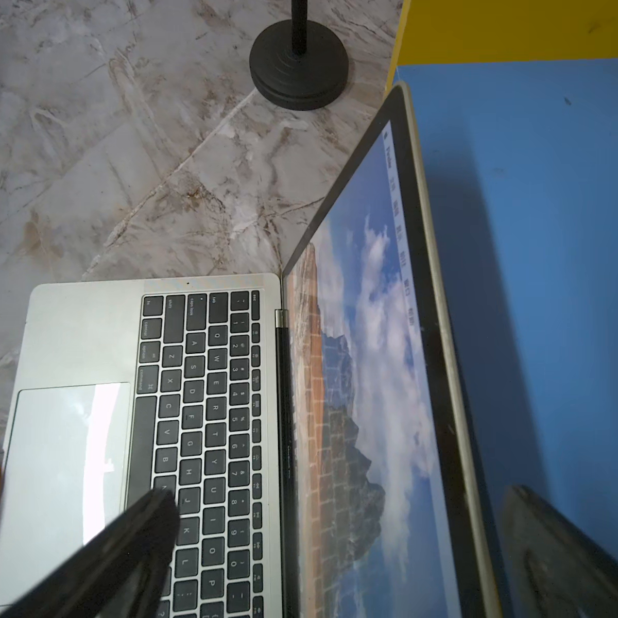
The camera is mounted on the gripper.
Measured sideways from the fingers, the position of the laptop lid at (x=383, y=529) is 16 millimetres right.
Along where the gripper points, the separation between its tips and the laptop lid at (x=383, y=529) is 24 millimetres.
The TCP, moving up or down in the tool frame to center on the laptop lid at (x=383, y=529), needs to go 47 millimetres down.
